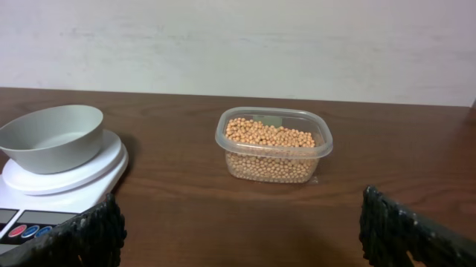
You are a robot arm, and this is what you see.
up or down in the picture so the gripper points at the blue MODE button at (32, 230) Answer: down
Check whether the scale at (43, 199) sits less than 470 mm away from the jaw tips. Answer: yes
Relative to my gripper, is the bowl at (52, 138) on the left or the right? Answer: left
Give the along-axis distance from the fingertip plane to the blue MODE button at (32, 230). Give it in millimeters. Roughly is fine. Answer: 117
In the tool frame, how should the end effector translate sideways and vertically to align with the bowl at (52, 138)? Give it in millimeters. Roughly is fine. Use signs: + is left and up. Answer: (278, -87)
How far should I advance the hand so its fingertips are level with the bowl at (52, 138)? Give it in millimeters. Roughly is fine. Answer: 250
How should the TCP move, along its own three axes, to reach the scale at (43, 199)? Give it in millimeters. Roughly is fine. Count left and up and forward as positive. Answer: (233, -123, 155)
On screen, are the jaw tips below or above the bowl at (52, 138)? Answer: below
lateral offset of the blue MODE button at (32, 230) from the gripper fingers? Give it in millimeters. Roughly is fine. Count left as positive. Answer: 220
